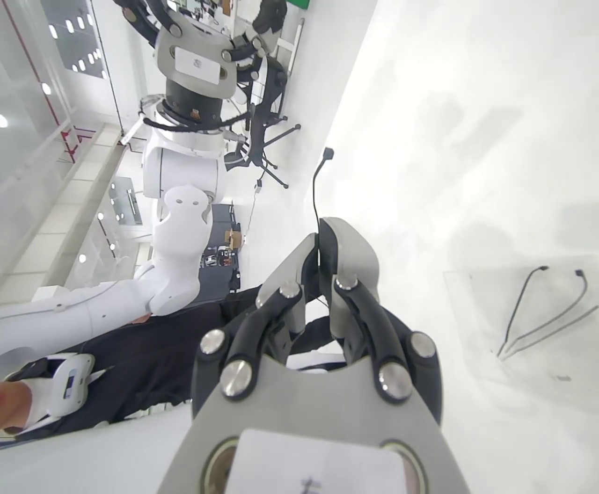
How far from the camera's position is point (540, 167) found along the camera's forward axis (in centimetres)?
17.2

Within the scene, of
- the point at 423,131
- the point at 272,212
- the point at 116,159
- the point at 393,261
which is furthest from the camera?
the point at 116,159

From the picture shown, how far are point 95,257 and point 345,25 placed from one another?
22.866 feet

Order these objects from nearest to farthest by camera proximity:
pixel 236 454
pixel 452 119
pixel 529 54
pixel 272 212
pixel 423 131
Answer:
1. pixel 236 454
2. pixel 529 54
3. pixel 452 119
4. pixel 423 131
5. pixel 272 212

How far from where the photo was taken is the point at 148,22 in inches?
7.25

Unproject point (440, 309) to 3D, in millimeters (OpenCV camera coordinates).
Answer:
(142, 90, 239)

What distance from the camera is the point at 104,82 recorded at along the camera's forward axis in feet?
16.048

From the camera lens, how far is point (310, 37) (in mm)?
1908

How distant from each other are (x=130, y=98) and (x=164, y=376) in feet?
23.888

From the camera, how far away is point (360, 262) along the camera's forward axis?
99 millimetres

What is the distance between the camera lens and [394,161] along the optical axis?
299 millimetres

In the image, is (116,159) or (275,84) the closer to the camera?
(275,84)

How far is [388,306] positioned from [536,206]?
0.203m

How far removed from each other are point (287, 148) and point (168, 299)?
7.341 feet

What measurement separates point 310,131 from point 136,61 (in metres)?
5.839

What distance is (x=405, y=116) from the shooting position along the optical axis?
0.282 metres

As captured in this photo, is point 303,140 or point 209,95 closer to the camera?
point 209,95

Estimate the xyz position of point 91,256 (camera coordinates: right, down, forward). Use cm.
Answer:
(-544.5, 61.3, 501.2)

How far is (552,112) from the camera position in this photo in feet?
0.546

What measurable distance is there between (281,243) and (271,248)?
1.317 ft

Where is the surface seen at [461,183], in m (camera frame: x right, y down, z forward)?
(0.154, -0.051, 0.223)

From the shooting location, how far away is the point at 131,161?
5.493 m

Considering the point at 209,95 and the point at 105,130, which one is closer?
the point at 209,95
